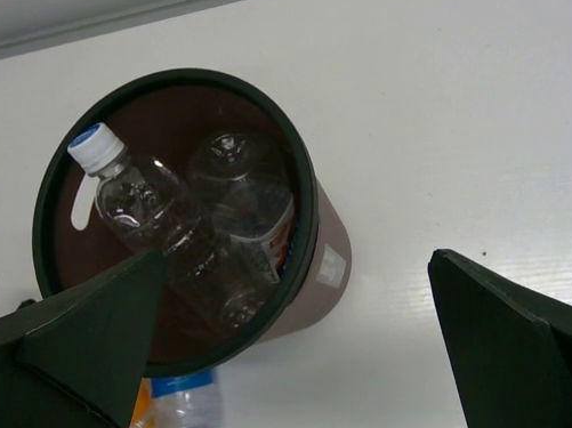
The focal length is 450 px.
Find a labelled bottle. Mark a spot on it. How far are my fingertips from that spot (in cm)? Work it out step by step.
Where the fingertips would meet: at (295, 261), depth: about 14.9 cm
Labelled bottle: at (239, 176), depth: about 33.5 cm
Forward = object depth - fingertip depth = 33.5 - 14.9 = 18.6 cm
Right of the fingertips: about -4.5 cm
Down from the fingertips: about -3.6 cm
Distance = sqrt(forward^2 + right^2 + down^2) = sqrt(18.6^2 + (-4.5)^2 + (-3.6)^2) = 19.5 cm
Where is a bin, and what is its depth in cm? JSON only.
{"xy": [164, 111], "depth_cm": 32.5}
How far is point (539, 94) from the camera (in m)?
0.475
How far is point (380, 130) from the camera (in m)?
0.512
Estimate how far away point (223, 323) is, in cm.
38.2
